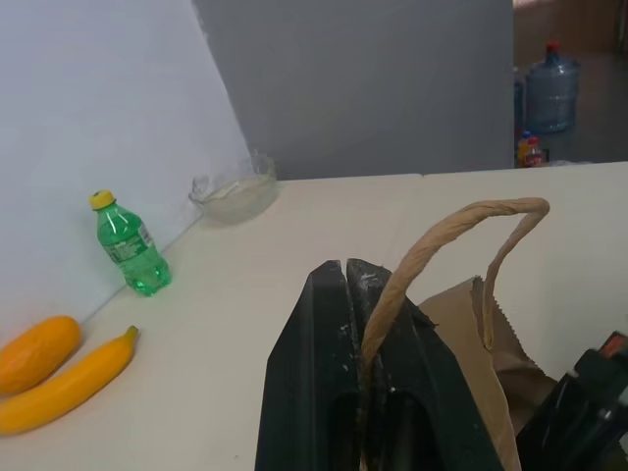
- viewer distance to the point at x=283, y=190 (millimetres): 767
- the point at x=163, y=284 camera range (millimetres): 592
- sensor-to-point at x=244, y=212 distance (millimetres): 691
- lens-to-point at x=104, y=414 distance (millimetres): 407
